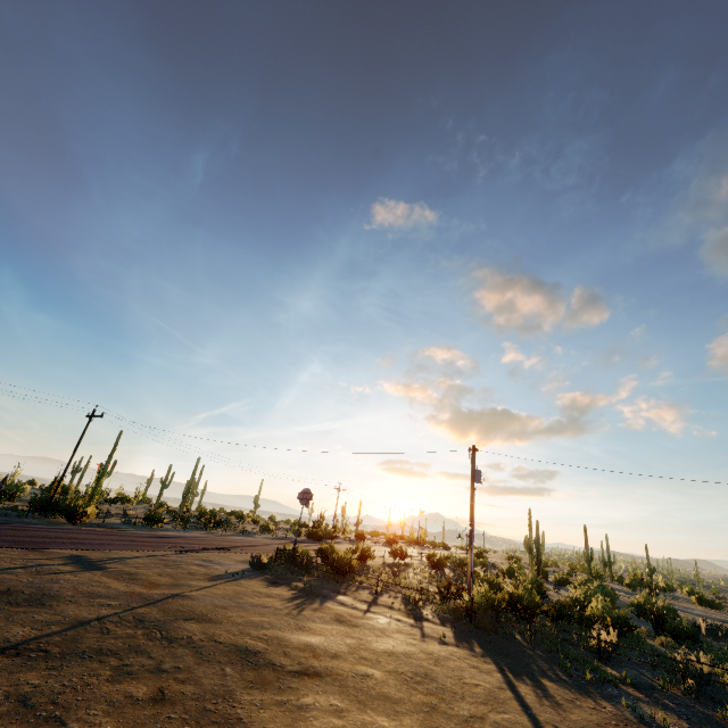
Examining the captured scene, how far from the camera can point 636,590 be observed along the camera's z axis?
185 ft

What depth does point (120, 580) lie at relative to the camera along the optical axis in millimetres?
13086

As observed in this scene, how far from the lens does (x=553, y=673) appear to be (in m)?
11.5

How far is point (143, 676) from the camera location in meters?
7.10

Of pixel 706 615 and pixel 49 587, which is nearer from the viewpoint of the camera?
pixel 49 587

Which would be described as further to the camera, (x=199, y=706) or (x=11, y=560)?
(x=11, y=560)

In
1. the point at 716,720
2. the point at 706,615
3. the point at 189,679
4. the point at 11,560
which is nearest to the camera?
the point at 189,679

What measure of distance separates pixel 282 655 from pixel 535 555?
46.7 meters

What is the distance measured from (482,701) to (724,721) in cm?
751

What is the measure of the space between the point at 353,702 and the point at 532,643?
10052mm

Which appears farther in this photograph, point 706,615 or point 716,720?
point 706,615

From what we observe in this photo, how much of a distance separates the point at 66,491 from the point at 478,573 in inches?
2353

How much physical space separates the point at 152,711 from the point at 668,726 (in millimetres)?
11435

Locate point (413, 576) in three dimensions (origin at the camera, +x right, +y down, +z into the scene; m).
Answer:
(3.74, 16.04, 27.52)

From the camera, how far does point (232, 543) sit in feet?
97.7

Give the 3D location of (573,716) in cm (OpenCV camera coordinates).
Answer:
(502, 842, 870)

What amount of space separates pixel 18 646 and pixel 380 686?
25.1 ft

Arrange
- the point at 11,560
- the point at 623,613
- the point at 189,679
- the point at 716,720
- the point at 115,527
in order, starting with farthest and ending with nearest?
the point at 115,527 → the point at 623,613 → the point at 11,560 → the point at 716,720 → the point at 189,679

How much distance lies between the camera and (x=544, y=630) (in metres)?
16.9

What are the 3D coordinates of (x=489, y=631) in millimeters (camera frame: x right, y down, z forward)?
(5274, 11240, 15273)

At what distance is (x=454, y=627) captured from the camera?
1491 cm

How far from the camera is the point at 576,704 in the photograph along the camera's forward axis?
940cm

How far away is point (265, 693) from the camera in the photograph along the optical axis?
725cm
